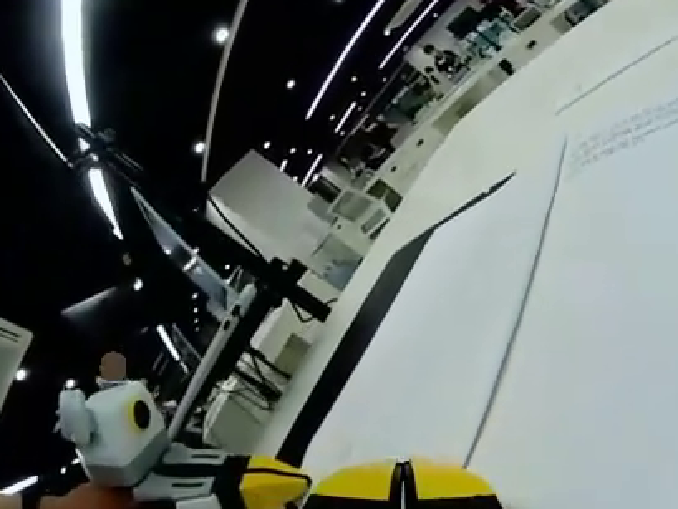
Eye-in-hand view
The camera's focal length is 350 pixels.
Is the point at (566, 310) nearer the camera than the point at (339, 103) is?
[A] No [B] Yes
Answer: B
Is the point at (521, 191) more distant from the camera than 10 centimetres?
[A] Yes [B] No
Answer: A
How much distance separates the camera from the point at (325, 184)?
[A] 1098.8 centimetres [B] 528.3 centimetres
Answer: B
